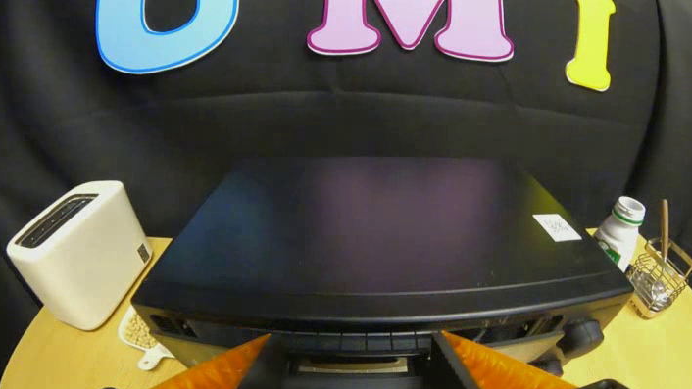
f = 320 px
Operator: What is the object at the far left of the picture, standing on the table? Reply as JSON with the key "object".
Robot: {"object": "toaster"}
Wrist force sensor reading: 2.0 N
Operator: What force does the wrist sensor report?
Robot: The wrist sensor reports a force of 2.0 N.
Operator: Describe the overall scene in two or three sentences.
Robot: A large black appliance with a flat, shiny top sits on a light wooden table, with a white toaster on one side and a white bottle and a wire basket on the other. Behind it hangs a dark cloth decorated with large colourful letters. Orange gripper fingers reach in from the bottom of the picture.
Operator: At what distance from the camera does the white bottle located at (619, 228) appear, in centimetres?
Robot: 25 cm
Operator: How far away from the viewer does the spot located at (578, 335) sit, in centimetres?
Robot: 16 cm
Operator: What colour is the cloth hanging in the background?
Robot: Black
